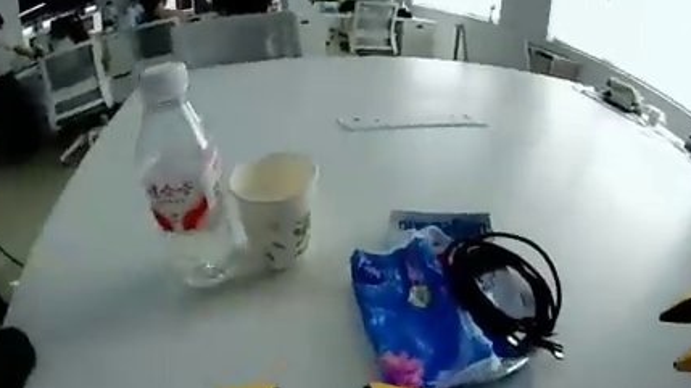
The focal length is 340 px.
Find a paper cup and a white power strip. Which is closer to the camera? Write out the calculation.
Paper cup: at (273, 208), depth ≈ 23.3 cm
White power strip: at (411, 119), depth ≈ 55.2 cm
Depths: 23.3 < 55.2
Closer: paper cup
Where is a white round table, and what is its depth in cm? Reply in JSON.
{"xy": [119, 338], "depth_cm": 22.3}
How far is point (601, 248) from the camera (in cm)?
30.8
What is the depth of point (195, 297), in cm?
26.0
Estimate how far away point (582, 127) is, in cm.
65.1
